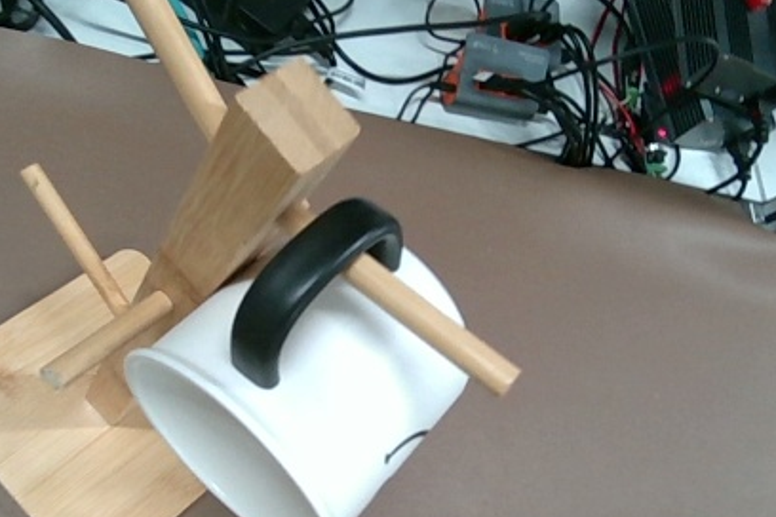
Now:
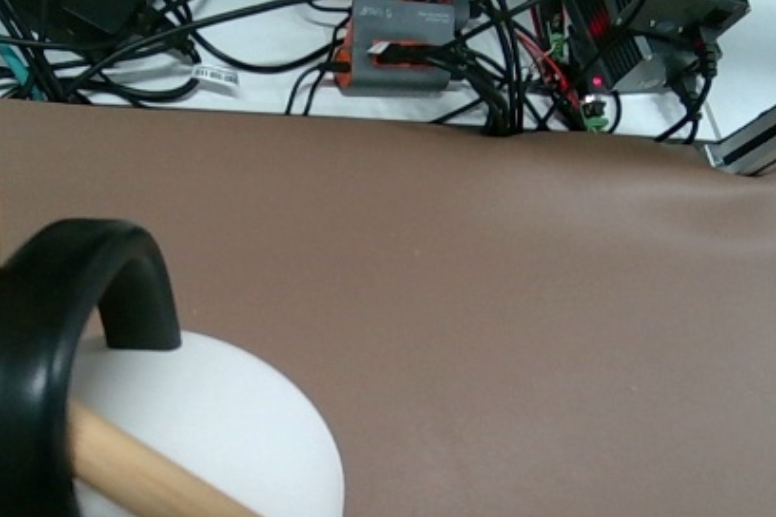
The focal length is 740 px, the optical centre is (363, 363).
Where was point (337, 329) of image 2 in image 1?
hidden
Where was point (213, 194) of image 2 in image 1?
[333, 174]
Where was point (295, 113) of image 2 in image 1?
[405, 120]
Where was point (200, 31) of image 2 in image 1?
[338, 41]
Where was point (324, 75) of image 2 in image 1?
[433, 92]
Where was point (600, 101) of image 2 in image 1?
[662, 150]
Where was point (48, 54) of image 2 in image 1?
[223, 41]
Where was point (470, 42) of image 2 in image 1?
[557, 84]
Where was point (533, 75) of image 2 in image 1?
[607, 119]
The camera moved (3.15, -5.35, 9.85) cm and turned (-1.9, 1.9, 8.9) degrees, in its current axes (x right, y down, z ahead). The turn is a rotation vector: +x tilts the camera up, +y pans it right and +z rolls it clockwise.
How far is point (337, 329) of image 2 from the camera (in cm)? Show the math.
Match in image 1: hidden, so can't triangulate
Estimated depth ≈ 50.4 cm
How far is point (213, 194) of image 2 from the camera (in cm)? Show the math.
Match in image 1: (333, 174)
Lens distortion: small
Without the rotation = (333, 174) rotated by (1.9, -1.9, -8.9) degrees = (277, 156)
Parallax in x = 277 − 213 = 64 px
Pixels from centre = 277 − 363 = -86 px
Depth = (focal length × move right − pixels from centre × move ahead) ÷ parallax = (740 × 3.15 − (-86) × 9.85) ÷ 64 = (2331 − (-847.1)) ÷ 64 = 3178.1 ÷ 64 = 49.7 cm
